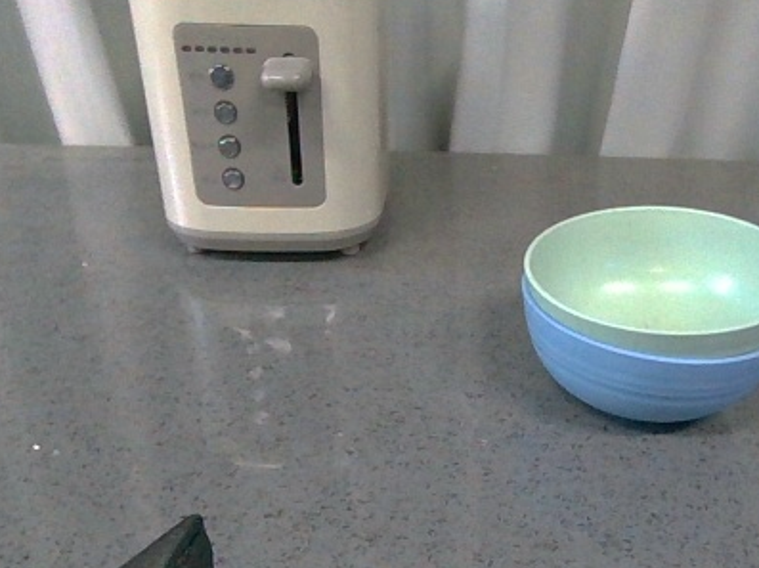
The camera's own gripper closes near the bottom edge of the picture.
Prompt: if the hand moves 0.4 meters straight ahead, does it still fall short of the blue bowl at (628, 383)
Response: No

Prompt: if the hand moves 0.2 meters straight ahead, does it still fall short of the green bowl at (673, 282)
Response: Yes

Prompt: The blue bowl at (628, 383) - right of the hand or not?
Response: Yes

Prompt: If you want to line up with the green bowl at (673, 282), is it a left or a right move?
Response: right

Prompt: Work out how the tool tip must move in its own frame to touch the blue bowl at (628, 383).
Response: 0.073 meters to the right, then 0.106 meters down, then 0.227 meters forward

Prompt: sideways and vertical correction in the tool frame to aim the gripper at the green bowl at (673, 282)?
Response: 0.122 meters to the right, then 0.101 meters down

